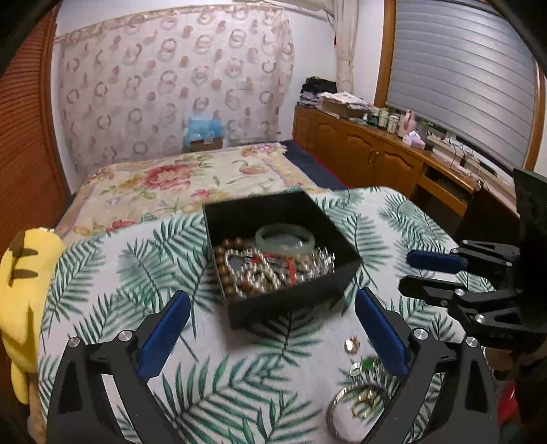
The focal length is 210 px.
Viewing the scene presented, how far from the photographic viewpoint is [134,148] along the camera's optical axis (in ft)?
5.018

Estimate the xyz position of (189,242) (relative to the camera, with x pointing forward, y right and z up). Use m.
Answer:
(0.253, -0.106, -0.013)

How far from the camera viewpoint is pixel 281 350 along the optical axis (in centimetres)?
16.5

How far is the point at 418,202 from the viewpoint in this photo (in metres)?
1.200

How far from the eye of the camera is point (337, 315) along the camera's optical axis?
196 millimetres

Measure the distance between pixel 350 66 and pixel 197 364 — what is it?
2.373 meters

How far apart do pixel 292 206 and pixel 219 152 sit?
3.686 feet

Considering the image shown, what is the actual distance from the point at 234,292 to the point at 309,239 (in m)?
0.112

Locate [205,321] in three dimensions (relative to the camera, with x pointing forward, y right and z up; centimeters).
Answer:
(17.9, -6.4, -8.5)

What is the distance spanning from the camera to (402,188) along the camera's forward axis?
1172 millimetres

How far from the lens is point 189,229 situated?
0.271 meters

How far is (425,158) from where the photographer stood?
96.7 centimetres

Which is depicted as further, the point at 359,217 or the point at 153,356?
the point at 359,217

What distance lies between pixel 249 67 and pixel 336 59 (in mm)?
909

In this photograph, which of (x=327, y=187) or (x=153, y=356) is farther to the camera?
(x=327, y=187)

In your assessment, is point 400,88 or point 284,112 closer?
point 400,88

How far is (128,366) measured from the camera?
48 millimetres
